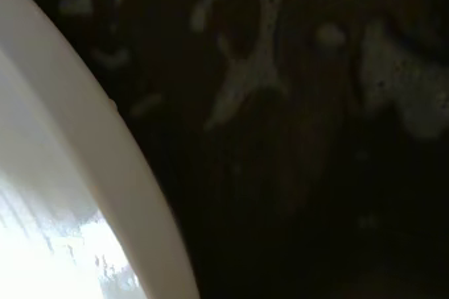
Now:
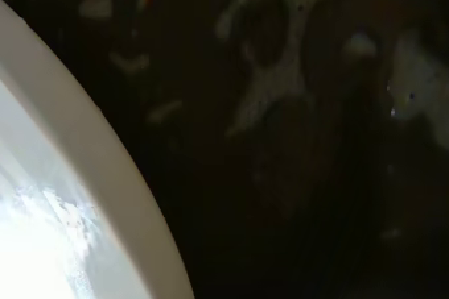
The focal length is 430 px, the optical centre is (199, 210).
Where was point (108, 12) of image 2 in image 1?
[89, 8]
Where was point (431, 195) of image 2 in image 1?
[403, 183]
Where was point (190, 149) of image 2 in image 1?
[172, 142]
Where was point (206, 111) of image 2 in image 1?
[185, 104]
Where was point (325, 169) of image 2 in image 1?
[301, 159]
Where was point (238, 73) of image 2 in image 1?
[214, 65]
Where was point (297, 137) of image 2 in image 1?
[273, 128]
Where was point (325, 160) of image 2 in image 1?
[301, 150]
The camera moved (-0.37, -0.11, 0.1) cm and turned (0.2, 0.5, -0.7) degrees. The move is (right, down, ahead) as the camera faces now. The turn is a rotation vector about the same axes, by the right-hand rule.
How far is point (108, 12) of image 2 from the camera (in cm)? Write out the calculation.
Same point in image 1: (89, 8)
Lens distortion: small
With the camera's turn undone = (89, 8) rotated by (-0.2, -0.5, 0.7) degrees = (88, 8)
Shift in x = 88 − 108 = -20 px
Pixels from centre = 88 − 199 = -111 px
Depth = (focal length × move right − pixels from centre × move ahead) / shift = (430 × (-0.37) − (-111) × 0.1) / (-20) = (-159.1 − (-11.1)) / (-20) = -148 / (-20) = 7.4 cm
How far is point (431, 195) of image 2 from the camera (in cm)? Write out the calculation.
Same point in image 1: (403, 183)
Lens distortion: small
With the camera's turn undone = (403, 183) rotated by (-0.2, -0.5, 0.7) degrees = (399, 187)
Shift in x = 399 − 431 = -32 px
Pixels from centre = 399 − 199 = 200 px
Depth = (focal length × move right − pixels from centre × move ahead) / shift = (430 × (-0.37) − 200 × 0.1) / (-32) = (-159.1 − 20) / (-32) = -179.1 / (-32) = 5.6 cm
